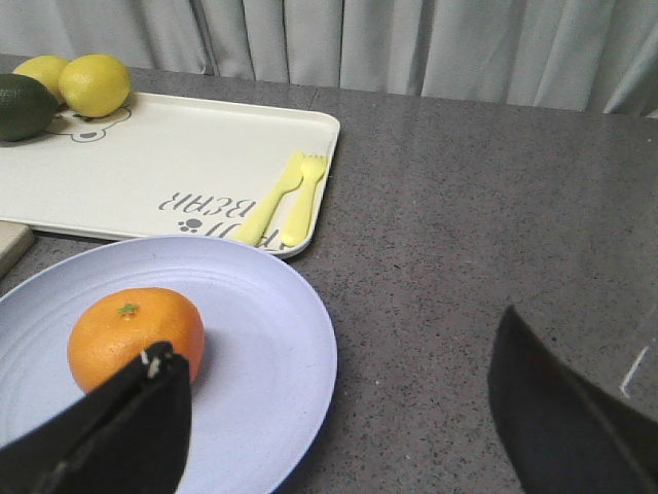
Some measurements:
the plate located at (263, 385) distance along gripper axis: 17 cm
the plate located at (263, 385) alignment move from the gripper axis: Left: 4 cm, down: 13 cm
